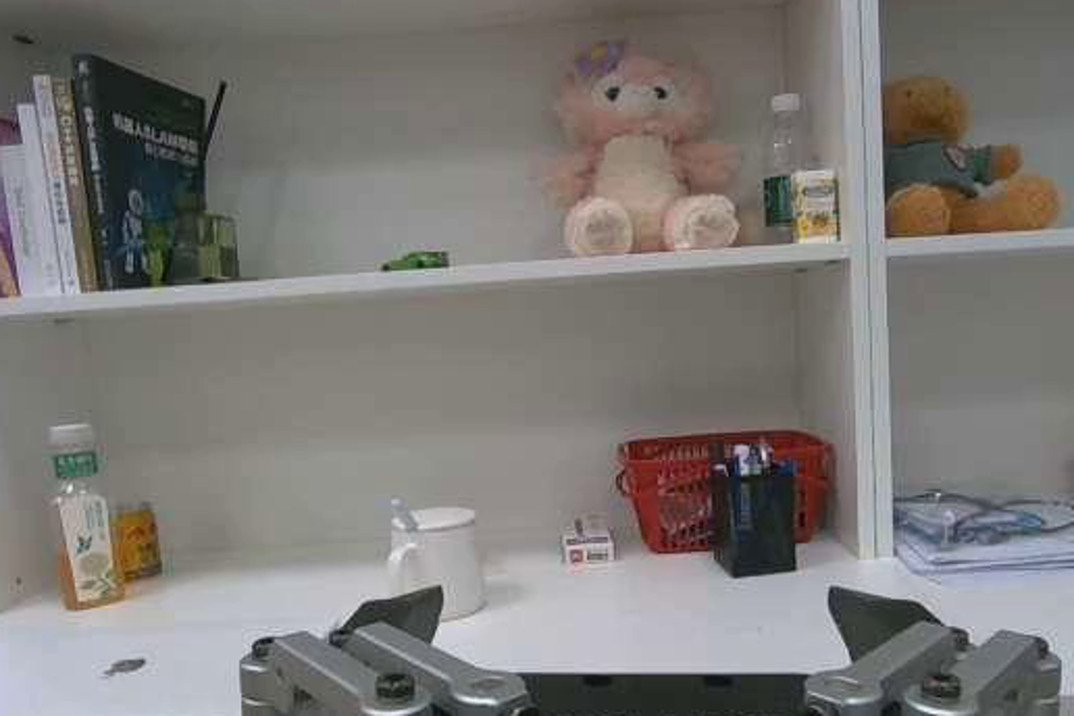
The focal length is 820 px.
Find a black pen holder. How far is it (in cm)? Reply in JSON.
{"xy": [754, 523], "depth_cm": 85.9}
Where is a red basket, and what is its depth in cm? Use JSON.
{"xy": [696, 492], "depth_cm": 94.4}
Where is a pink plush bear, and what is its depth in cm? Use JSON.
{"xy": [629, 155], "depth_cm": 94.8}
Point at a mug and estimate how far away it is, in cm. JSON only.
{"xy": [440, 558], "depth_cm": 78.5}
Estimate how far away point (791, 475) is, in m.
0.861
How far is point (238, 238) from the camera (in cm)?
108.1
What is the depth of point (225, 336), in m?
1.097
